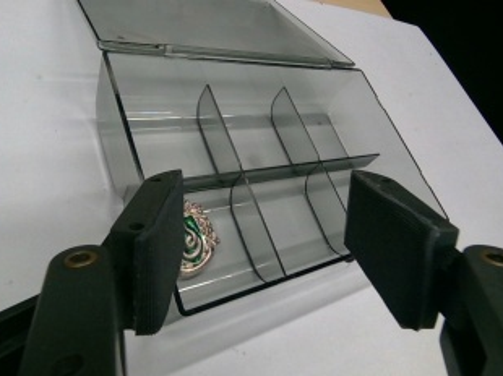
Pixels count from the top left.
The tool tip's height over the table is 0.079m.
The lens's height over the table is 0.168m.
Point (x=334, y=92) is 0.022m above the table.
